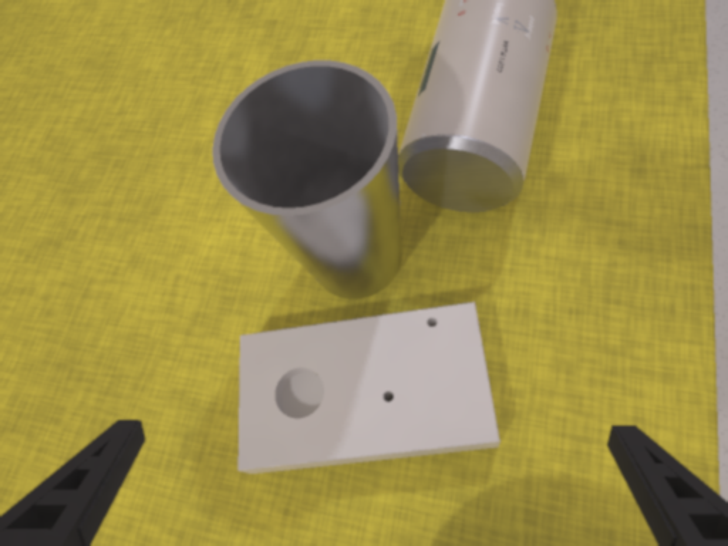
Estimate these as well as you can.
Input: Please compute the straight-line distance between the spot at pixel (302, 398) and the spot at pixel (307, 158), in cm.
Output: 12.1
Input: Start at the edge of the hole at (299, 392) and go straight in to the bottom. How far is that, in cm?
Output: 0.9
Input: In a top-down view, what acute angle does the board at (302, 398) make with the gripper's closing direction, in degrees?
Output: 6
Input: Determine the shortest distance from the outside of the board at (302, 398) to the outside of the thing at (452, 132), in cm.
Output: 5.7
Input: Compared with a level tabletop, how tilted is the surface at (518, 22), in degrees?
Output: 28
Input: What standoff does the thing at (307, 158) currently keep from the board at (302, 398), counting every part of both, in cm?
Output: 1.6
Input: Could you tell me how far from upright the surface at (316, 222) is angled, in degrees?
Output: 6
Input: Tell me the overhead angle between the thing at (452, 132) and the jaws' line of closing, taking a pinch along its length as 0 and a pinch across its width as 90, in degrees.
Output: 75
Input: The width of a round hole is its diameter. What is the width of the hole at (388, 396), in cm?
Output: 0.5
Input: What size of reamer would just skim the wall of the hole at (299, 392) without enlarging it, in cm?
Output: 2.5
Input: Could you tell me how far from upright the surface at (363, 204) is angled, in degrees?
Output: 6
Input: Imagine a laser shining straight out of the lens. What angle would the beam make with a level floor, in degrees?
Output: 64
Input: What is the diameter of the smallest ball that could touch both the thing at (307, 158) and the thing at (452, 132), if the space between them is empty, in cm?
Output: 1.3
